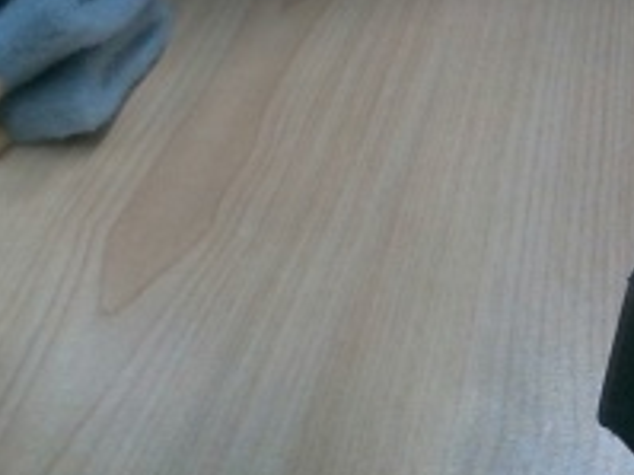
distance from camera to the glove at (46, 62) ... 17.1 cm
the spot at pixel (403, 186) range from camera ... 17.2 cm
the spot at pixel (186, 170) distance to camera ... 17.6 cm
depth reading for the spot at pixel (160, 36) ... 20.9 cm
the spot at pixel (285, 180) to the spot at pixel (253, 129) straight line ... 2.2 cm
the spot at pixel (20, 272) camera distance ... 15.2 cm
